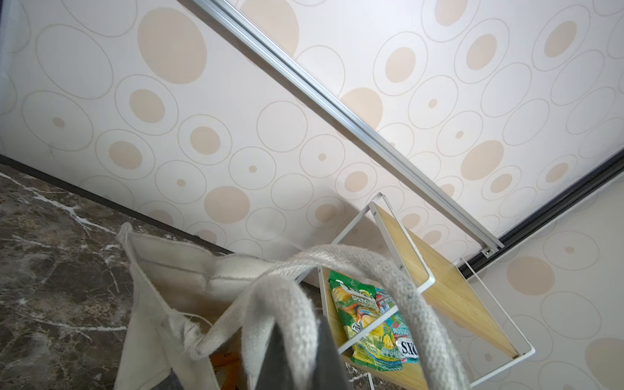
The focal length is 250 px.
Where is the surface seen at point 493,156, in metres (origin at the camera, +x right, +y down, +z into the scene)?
(0.447, -0.090, 0.635)

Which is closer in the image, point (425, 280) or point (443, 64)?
point (425, 280)

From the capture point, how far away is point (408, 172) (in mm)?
580

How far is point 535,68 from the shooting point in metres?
0.524

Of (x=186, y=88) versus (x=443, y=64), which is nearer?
(x=186, y=88)

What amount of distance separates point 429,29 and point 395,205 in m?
0.381

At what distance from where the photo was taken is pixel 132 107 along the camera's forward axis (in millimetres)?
431

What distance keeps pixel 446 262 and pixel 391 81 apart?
0.396 meters

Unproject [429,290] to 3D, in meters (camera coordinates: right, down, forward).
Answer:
(0.167, 0.128, 0.367)

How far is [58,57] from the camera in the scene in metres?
0.370

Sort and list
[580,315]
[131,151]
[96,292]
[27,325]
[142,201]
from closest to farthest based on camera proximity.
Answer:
1. [27,325]
2. [96,292]
3. [131,151]
4. [142,201]
5. [580,315]

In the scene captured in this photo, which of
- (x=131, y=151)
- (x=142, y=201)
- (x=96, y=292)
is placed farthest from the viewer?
(x=142, y=201)

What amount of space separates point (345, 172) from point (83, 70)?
52.3cm

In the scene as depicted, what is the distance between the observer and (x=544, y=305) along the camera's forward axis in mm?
702

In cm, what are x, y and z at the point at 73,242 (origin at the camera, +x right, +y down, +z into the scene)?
(-40.3, 7.5, 39.7)

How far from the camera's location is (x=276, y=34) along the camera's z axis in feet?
1.345

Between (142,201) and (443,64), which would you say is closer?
(443,64)

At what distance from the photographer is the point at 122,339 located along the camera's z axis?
1.177 feet

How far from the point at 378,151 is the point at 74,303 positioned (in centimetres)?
57.4

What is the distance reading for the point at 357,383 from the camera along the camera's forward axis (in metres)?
0.616

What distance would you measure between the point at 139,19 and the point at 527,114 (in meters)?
0.793

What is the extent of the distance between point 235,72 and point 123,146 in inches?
10.24

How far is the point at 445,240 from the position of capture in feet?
2.612
